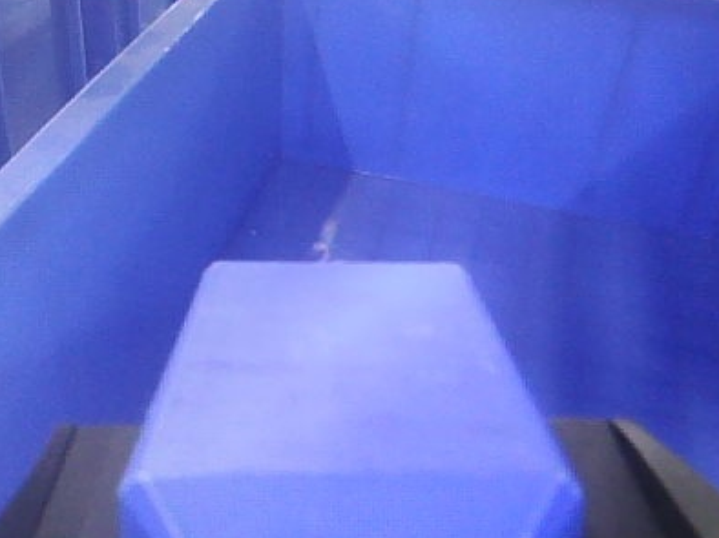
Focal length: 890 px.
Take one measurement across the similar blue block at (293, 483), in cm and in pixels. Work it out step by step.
Actual size ≈ 3.7 cm
Opposite edges: (123, 483), (577, 483)
Apparent size = 577 - 123 = 454 px
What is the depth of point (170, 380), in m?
0.091
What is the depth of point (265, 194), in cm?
60.6
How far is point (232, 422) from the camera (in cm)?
8.2
